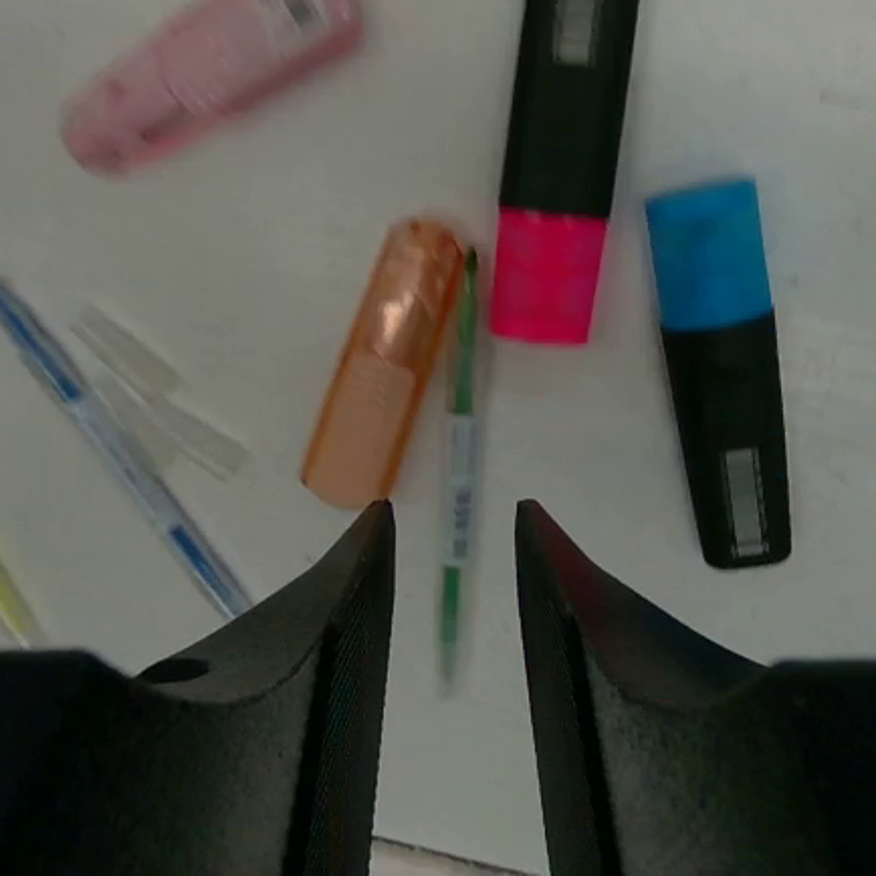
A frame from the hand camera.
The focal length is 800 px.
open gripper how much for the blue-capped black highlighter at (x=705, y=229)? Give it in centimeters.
Probably around 2.7 centimeters.
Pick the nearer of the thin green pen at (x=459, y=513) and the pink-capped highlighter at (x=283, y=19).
The pink-capped highlighter, I think.
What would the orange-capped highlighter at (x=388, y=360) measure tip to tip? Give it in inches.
3.3 inches end to end.
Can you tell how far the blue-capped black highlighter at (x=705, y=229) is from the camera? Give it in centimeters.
The depth is 18.6 centimeters.
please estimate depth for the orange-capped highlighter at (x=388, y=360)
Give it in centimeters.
About 21.2 centimeters.
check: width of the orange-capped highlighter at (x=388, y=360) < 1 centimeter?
nope
